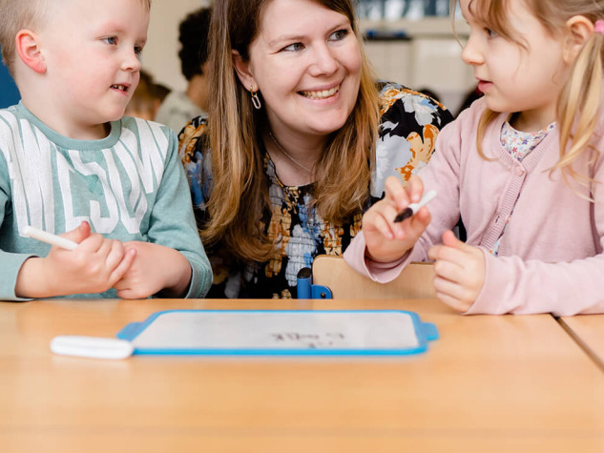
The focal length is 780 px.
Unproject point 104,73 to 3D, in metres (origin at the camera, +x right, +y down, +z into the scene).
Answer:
(-0.31, -0.24, 1.20)

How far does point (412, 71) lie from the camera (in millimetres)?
4475

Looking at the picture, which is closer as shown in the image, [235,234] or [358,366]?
[358,366]

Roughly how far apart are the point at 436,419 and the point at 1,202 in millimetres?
803

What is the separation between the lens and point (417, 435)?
1.75ft

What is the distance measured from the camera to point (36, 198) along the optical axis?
1174 millimetres

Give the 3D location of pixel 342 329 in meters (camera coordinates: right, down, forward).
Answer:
(0.04, 0.10, 0.79)

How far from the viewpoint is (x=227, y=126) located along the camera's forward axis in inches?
58.6

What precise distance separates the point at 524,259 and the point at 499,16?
0.36m

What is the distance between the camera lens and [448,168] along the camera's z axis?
1.26m

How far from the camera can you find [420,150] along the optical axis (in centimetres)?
147

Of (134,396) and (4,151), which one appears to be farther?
(4,151)

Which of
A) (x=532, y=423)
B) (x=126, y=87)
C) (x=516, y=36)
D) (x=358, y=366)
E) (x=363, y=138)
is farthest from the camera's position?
(x=363, y=138)

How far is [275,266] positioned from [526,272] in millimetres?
708

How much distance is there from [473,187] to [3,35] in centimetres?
82

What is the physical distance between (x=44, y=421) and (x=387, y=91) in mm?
1149

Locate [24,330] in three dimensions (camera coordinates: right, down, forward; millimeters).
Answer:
(-291, 109, 816)

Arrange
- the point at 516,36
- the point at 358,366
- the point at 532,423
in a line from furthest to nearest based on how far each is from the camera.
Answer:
the point at 516,36 > the point at 358,366 > the point at 532,423

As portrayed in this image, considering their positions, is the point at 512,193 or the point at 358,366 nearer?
the point at 358,366

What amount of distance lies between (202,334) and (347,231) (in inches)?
29.8

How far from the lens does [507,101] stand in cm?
109

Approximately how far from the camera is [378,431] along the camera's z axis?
1.78 ft

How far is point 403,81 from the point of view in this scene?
14.8 feet
